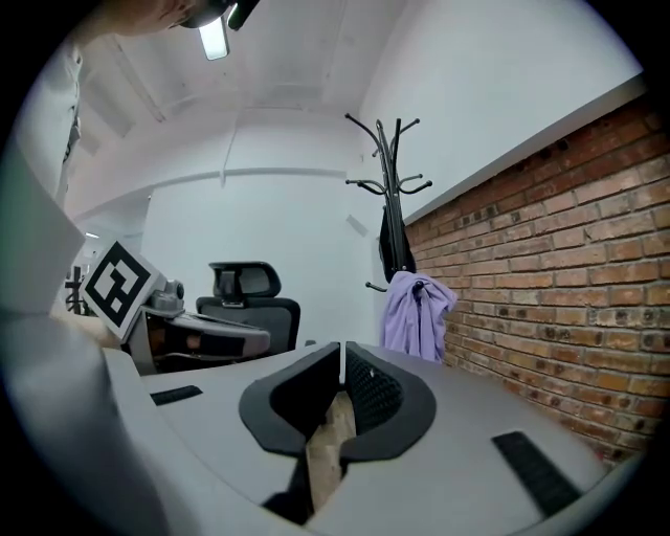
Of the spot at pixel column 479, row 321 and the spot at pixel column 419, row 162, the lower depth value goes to the spot at pixel column 479, row 321.
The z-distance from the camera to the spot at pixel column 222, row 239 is 1188mm.
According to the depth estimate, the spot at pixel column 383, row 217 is 548mm from the camera.
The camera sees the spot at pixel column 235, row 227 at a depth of 1219mm.
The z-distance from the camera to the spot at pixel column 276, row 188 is 1324mm.
